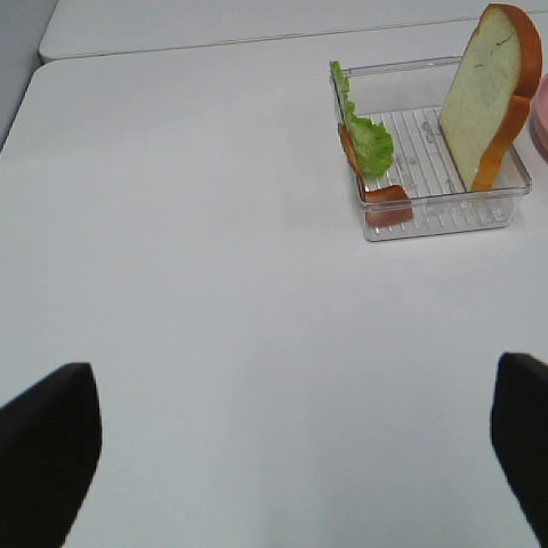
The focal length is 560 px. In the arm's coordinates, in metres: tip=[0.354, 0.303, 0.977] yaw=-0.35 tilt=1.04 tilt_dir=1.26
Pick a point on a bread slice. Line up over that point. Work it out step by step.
Bread slice: pixel (483, 117)
Where the gripper would land: below the image
Gap right in the image ≈ 0.149 m
Gap up in the image ≈ 0.323 m
Image right, in the arm's axes = (cos(yaw), sin(yaw)) = (cos(-0.35), sin(-0.35)) = (0.939, -0.343)
Image up, in the arm's axes = (-sin(yaw), cos(yaw)) = (0.343, 0.939)
Move = gap right × image right + gap up × image up = 0.149 × (0.939, -0.343) + 0.323 × (0.343, 0.939) = (0.251, 0.252) m
New position = tip + move = (0.354, 0.303) + (0.251, 0.252) = (0.605, 0.555) m
Distance to move = √(0.251² + 0.252²) = 0.356 m
Lined up before the move (within 0.02 m)? 0.356 ≥ 0.02, so no
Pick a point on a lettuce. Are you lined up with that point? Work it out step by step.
Lettuce: pixel (371, 139)
Where the gripper would land: below the image
Gap right in the image ≈ 0.061 m
Gap up in the image ≈ 0.331 m
Image right, in the arm's axes = (cos(yaw), sin(yaw)) = (cos(-0.35), sin(-0.35)) = (0.939, -0.343)
Image up, in the arm's axes = (-sin(yaw), cos(yaw)) = (0.343, 0.939)
Move = gap right × image right + gap up × image up = 0.061 × (0.939, -0.343) + 0.331 × (0.343, 0.939) = (0.171, 0.290) m
New position = tip + move = (0.354, 0.303) + (0.171, 0.290) = (0.525, 0.593) m
Distance to move = √(0.171² + 0.290²) = 0.337 m
Lined up (within 0.02 m)? 0.337 ≥ 0.02, so no
